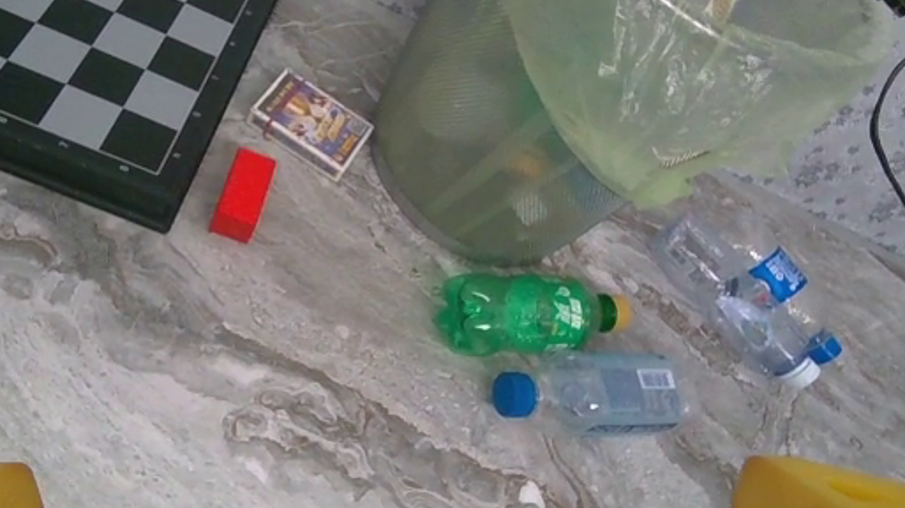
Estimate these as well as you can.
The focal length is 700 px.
| the green bottle width (mm) | 57 |
| the blue cap distance from viewpoint (mm) | 484 |
| direct distance the blue cap near (514,395)–the green bottle near (524,311) (mm) | 61 |
